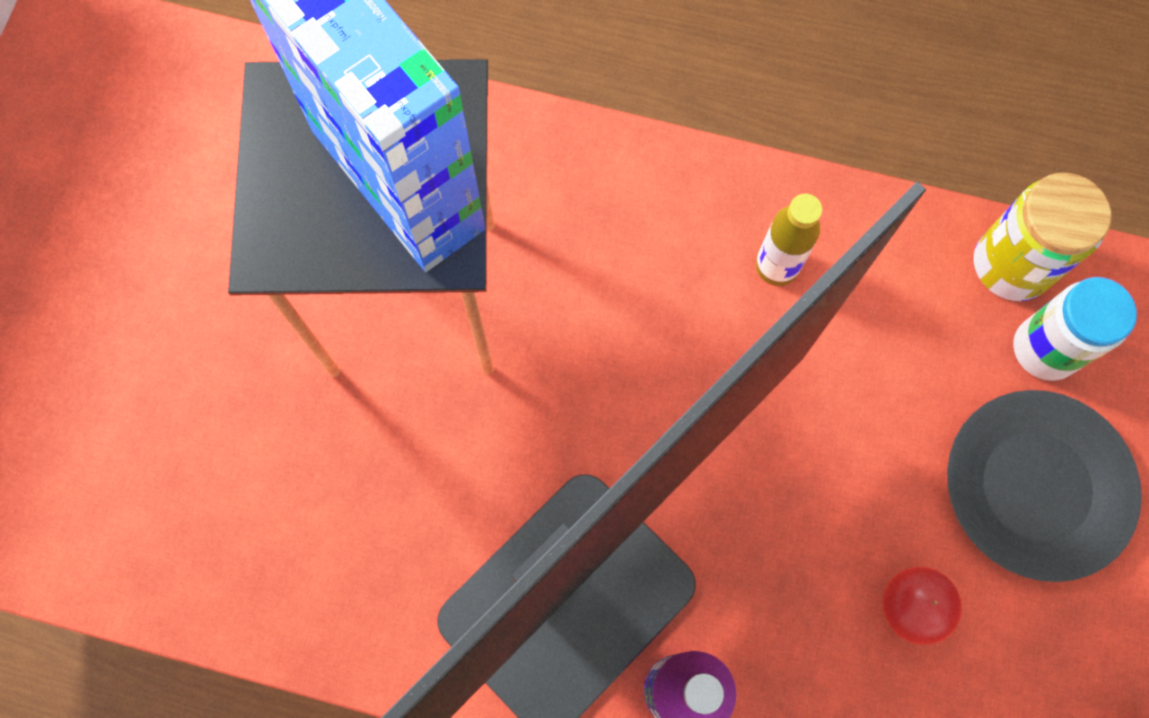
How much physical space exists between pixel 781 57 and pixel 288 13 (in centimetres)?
167.6

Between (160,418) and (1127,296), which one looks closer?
(1127,296)

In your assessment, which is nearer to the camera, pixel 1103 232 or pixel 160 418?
pixel 1103 232

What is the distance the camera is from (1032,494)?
3.736ft

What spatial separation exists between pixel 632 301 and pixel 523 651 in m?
0.38

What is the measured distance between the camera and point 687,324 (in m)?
1.19

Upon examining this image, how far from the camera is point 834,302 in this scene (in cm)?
78.8

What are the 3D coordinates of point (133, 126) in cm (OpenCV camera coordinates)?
(-49.2, -25.9, 125.2)

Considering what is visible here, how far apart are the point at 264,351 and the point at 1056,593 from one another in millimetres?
843

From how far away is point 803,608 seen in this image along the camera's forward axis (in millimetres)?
1111

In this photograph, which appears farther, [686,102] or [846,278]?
[686,102]

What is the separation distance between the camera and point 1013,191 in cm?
213.4

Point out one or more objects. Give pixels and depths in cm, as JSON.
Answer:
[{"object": "box", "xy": [382, 116], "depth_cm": 66.8}, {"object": "jar", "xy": [1075, 328], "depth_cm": 105.4}]

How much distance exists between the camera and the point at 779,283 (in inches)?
47.02

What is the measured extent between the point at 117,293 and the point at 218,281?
4.24 inches

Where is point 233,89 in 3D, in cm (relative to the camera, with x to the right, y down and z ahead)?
(-38.4, -30.4, 126.5)

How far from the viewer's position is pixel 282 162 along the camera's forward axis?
2.963ft

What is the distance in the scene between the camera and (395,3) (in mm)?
2242
